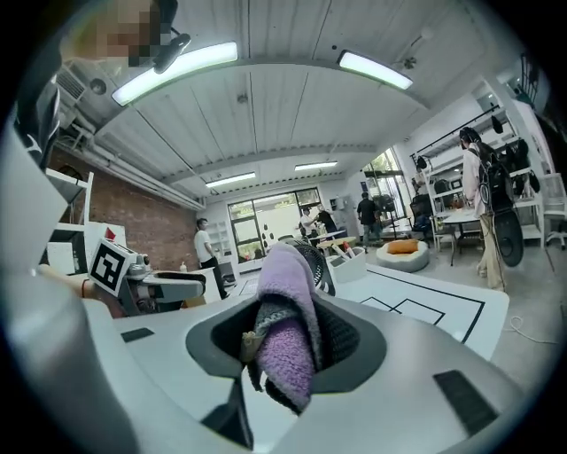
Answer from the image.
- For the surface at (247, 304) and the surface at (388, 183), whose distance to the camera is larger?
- The surface at (388, 183), by depth.
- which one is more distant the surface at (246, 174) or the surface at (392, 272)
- It would be the surface at (246, 174).
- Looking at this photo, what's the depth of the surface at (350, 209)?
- Roughly 449 centimeters.
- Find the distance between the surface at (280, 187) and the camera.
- 464 centimeters.
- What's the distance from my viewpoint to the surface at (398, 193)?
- The depth is 525 centimeters.
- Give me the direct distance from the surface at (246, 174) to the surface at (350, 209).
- Close to 362 centimeters.
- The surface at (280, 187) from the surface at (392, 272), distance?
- Best guess: 460 centimeters.
